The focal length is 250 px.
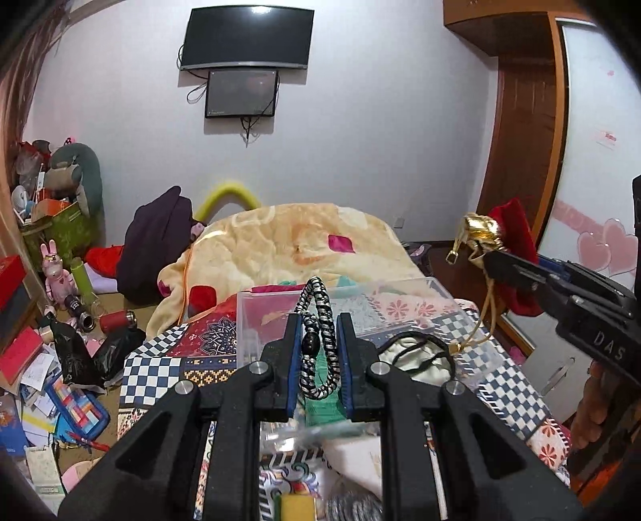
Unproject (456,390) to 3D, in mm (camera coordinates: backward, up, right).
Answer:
(-63, -43, 44)

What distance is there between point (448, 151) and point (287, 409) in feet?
7.156

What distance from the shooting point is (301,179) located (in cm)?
151.3

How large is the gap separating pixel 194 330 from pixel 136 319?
43.1cm

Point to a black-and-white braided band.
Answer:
(317, 321)

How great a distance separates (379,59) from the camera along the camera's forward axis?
47.58 inches

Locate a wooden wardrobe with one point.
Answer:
(521, 140)

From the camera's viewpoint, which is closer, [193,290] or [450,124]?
[193,290]

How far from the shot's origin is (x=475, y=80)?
1.424 m

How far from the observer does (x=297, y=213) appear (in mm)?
806

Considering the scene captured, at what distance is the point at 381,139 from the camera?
1.519 meters

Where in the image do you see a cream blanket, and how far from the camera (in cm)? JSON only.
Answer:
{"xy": [281, 241], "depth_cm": 75.2}

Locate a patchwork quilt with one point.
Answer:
(168, 357)

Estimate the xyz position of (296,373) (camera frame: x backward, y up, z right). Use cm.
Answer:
(-8.4, -4.3, -0.9)

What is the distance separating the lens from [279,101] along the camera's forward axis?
4.009 feet

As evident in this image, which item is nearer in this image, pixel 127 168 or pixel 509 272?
pixel 509 272

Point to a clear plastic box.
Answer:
(401, 289)

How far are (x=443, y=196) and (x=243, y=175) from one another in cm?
163.7

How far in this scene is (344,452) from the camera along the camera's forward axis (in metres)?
0.153

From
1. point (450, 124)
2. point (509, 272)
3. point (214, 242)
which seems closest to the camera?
point (509, 272)

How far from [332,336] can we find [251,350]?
0.612ft

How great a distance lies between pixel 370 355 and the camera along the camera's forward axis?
9.0 cm

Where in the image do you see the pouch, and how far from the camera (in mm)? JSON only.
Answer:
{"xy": [513, 225], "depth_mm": 123}
